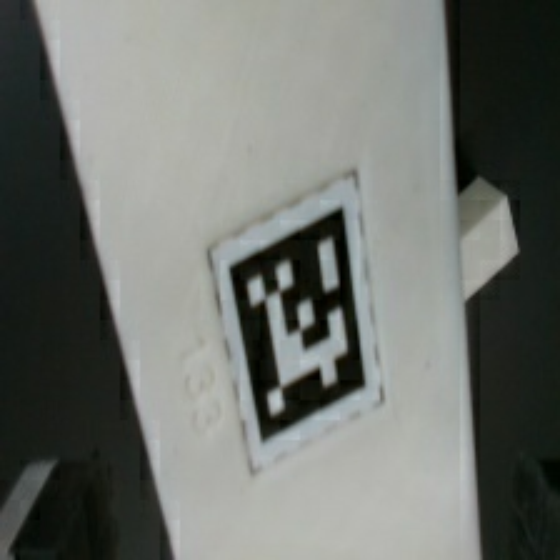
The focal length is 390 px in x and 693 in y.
Compute the depth of point (468,433) in camera coordinates. (Unit: centimeters)
7.4 cm
Depth reading at point (538,61) in centimeters?
22.5 cm
At what distance from the camera does point (433,31) appear in centimeters?
6.0 cm
If you stretched a string from point (478,181) straight to point (121,281), how long would it be in centimeters?
22.4 cm
Give me the depth of point (266,403). (Unit: centimeters)
6.8 cm
Estimate the distance between the camera and point (408,521). (Unit: centimeters)
7.5 cm
